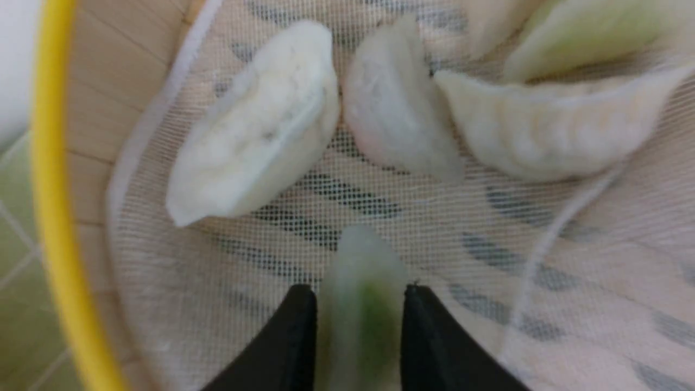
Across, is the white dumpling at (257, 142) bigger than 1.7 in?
No
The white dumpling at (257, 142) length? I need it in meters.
About 0.058 m
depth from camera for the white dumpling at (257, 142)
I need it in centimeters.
About 12.6 cm
